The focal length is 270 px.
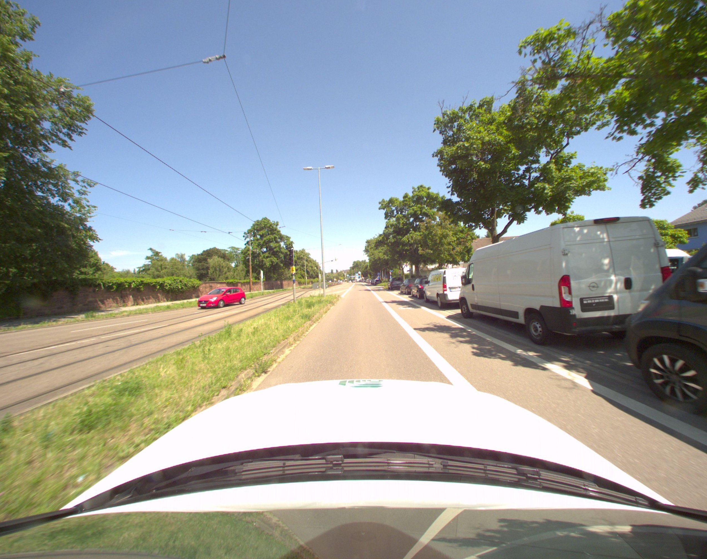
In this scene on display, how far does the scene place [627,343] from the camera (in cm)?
357

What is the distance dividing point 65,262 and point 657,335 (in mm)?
26075

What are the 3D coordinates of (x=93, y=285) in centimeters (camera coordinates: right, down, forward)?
(-1977, 44, 2107)

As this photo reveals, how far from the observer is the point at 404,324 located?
8.80 metres

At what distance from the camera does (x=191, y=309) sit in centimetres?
1956

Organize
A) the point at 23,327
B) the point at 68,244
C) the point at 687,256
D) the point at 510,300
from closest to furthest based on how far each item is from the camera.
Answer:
the point at 687,256 < the point at 510,300 < the point at 23,327 < the point at 68,244

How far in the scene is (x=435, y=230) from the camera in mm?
22219

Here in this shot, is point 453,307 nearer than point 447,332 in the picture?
No

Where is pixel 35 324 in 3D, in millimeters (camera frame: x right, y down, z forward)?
(-15474, 2149, 13530)

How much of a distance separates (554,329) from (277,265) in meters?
60.2

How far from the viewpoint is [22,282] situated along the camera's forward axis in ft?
49.9

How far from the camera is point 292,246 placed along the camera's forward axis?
209 ft

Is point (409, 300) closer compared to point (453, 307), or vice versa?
point (453, 307)

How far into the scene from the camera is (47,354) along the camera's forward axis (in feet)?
23.7

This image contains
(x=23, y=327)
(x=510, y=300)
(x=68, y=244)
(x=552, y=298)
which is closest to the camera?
(x=552, y=298)

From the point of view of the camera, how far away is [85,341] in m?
8.87

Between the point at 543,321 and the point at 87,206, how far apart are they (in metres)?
29.0

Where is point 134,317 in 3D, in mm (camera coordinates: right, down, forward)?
(-12631, 2146, 15919)

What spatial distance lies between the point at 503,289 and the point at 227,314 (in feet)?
43.4

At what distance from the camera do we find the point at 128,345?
7.86 metres

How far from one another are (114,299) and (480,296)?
27898 mm

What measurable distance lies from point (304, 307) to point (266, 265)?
47490mm

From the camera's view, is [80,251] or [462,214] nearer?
[462,214]
